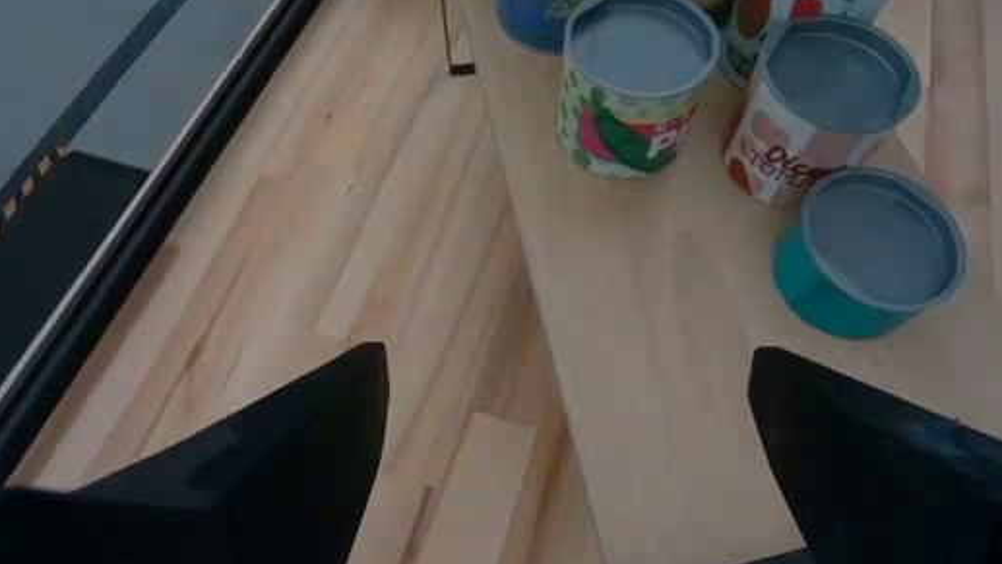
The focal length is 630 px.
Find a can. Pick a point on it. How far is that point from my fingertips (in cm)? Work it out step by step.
Where the fingertips would meet: pixel (584, 381), depth ≈ 11.0 cm
Can: pixel (640, 33), depth ≈ 27.0 cm
Ahead = object depth - fingertip depth = 27.0 - 11.0 = 16.0 cm
Right of the fingertips ≈ 3.9 cm
Down from the fingertips ≈ -12.2 cm
Total distance = sqrt(ahead^2 + right^2 + down^2) = sqrt(16.0^2 + 3.9^2 + (-12.2)^2) = 20.5 cm
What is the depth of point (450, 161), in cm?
48.3
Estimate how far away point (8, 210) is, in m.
1.488
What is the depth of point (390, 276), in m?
0.438
